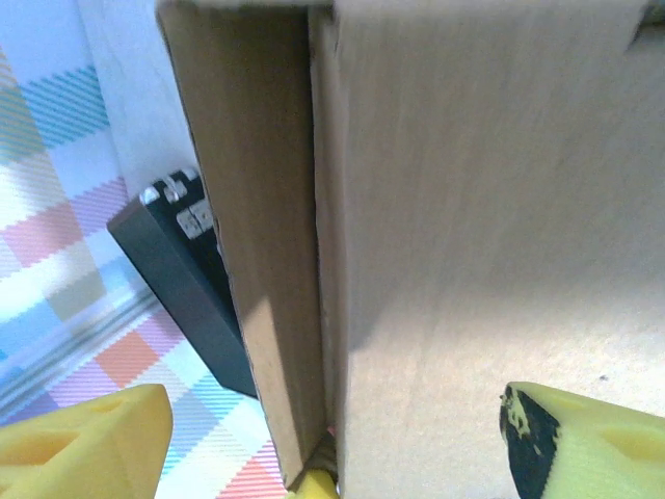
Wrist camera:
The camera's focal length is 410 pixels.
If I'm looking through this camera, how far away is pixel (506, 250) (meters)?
Roughly 0.098 m from the viewpoint.
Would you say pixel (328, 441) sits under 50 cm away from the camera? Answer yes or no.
yes
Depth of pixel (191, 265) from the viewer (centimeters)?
It's about 41.4 cm away.
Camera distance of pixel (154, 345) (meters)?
Roughly 0.816 m from the viewpoint.
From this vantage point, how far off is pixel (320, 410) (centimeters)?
Roughly 24.7 cm.
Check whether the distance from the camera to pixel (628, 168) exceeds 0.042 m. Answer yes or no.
yes
